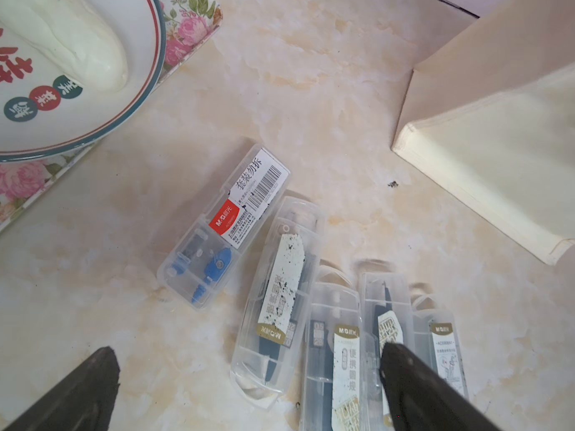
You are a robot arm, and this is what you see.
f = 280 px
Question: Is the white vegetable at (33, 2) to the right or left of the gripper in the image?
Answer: Left.

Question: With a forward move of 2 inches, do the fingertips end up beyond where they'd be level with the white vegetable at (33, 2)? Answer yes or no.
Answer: No.

